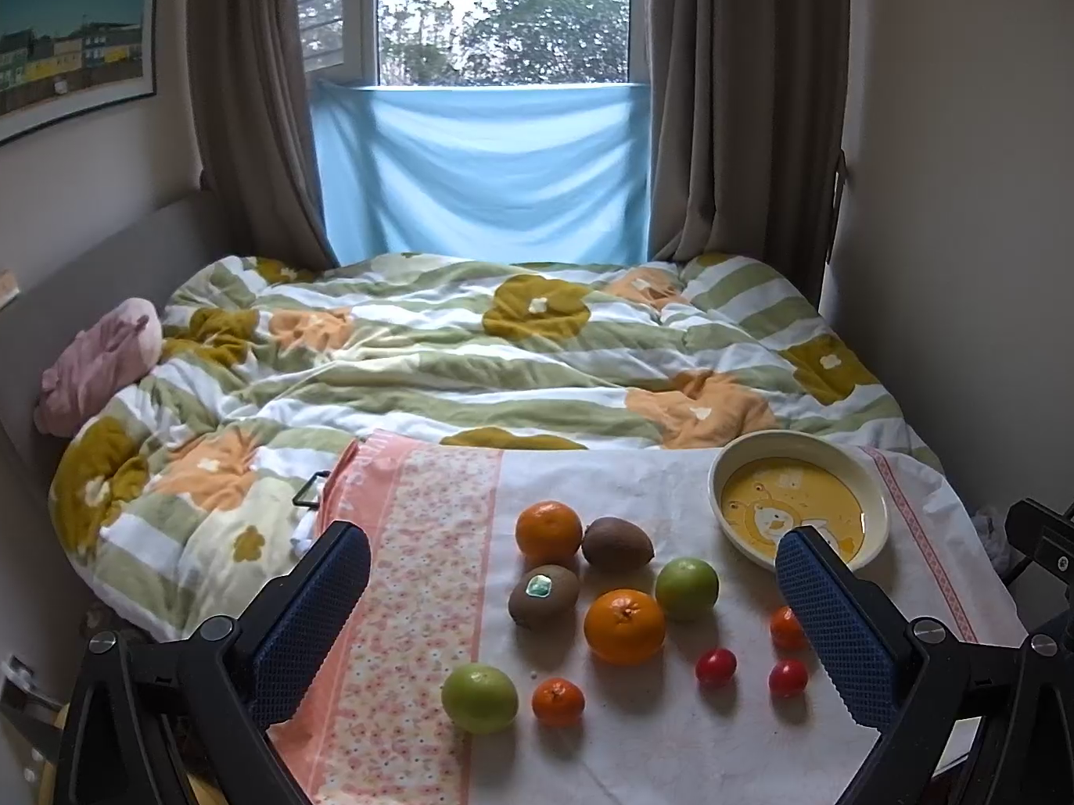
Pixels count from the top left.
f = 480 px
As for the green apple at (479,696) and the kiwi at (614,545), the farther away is the kiwi.
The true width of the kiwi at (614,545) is sixty-one millimetres.
